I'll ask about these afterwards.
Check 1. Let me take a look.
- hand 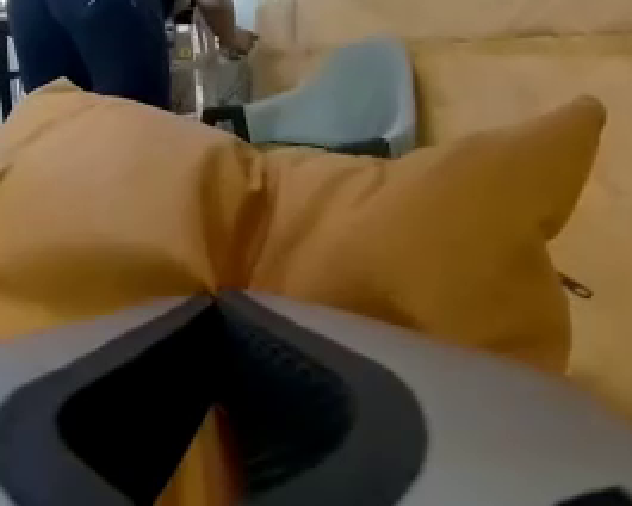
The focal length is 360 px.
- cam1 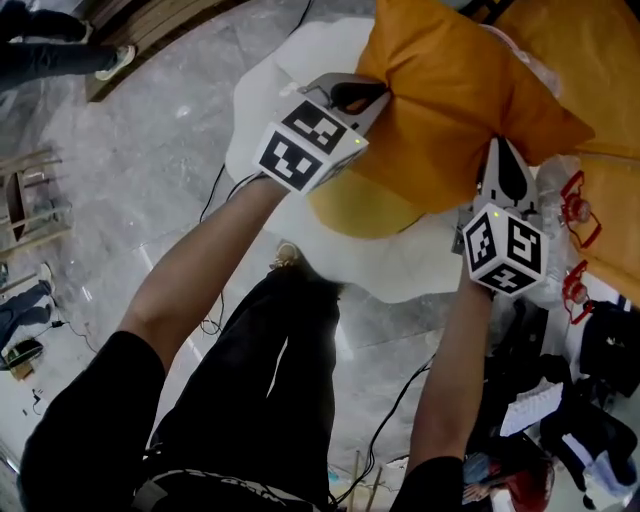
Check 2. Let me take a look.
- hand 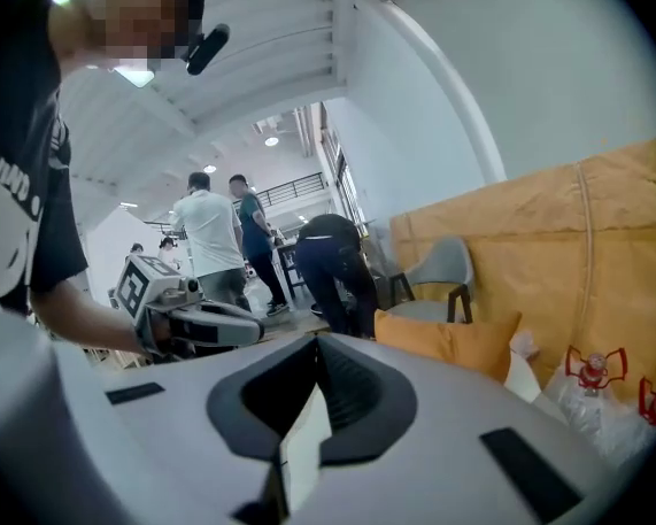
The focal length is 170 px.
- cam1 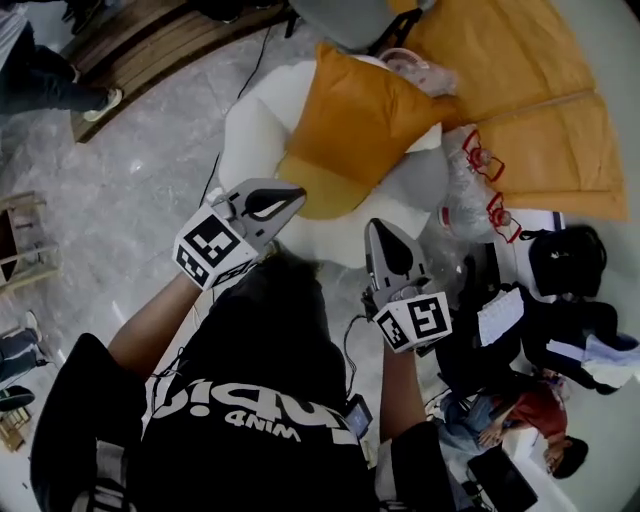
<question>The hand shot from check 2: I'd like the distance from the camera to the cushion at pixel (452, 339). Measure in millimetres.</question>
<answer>Roughly 360mm</answer>
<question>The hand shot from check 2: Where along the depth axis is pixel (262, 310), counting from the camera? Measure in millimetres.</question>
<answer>Roughly 2303mm</answer>
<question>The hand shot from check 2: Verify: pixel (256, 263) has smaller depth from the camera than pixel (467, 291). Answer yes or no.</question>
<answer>No</answer>
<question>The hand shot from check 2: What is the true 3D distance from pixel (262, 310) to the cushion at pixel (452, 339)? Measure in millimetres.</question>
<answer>Roughly 2345mm</answer>
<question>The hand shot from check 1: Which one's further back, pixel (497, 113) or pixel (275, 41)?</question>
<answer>Pixel (275, 41)</answer>
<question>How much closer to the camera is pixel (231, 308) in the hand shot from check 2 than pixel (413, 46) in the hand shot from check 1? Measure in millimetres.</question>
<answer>481mm</answer>
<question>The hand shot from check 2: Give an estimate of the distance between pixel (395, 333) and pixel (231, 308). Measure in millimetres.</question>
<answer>Roughly 431mm</answer>
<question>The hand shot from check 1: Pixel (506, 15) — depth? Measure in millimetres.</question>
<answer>Roughly 502mm</answer>
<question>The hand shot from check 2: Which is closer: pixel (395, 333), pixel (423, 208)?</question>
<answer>Pixel (395, 333)</answer>
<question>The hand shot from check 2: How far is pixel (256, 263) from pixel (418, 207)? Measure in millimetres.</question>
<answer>Roughly 1853mm</answer>
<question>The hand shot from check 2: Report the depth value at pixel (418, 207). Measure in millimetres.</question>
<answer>Roughly 1278mm</answer>
